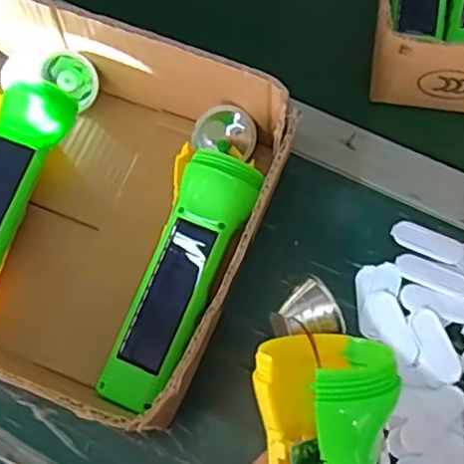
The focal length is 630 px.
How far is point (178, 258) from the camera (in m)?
0.38
